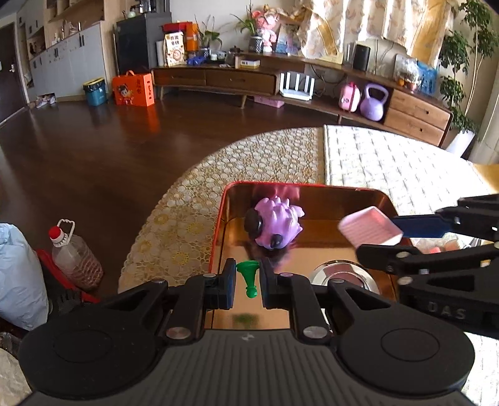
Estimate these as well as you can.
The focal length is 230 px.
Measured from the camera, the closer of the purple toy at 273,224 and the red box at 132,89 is the purple toy.
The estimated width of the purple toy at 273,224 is 5 cm.
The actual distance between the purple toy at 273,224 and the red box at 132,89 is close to 219 cm.
